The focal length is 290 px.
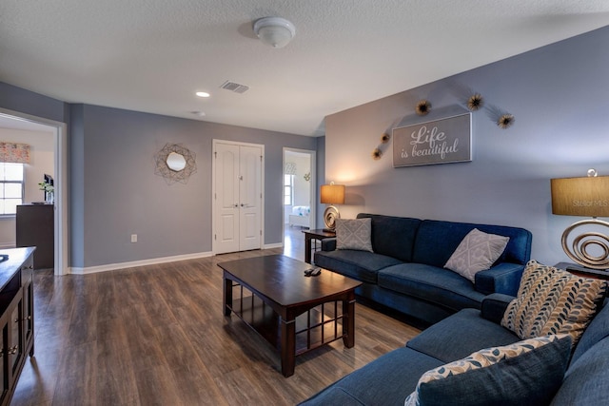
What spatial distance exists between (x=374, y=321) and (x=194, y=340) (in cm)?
160

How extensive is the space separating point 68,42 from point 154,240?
9.92 ft

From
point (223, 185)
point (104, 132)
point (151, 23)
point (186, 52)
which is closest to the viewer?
point (151, 23)

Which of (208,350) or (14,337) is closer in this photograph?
(14,337)

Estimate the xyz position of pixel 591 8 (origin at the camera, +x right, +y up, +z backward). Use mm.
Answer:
(1981, 1347, -1986)

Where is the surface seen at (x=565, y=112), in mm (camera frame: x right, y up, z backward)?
(2199, 761, -2422)

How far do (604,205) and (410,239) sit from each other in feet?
5.23

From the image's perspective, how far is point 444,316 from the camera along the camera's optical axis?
2334 mm

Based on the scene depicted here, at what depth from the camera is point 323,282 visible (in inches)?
91.5

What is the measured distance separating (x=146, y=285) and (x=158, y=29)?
292 cm

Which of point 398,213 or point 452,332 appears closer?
point 452,332

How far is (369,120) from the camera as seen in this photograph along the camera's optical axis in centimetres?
403

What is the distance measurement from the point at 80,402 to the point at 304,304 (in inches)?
55.3

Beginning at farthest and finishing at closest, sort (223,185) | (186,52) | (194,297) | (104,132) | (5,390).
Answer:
1. (223,185)
2. (104,132)
3. (194,297)
4. (186,52)
5. (5,390)

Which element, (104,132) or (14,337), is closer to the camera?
(14,337)

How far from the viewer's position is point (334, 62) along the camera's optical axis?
9.07 feet

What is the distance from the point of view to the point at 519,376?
71cm

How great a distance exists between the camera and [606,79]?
2230mm

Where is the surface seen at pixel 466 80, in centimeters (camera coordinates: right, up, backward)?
(170, 128, -301)

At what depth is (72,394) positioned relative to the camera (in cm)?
173

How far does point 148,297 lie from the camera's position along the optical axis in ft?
10.7

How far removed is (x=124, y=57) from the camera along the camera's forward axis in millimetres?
2678

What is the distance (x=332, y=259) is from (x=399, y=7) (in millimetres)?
2436
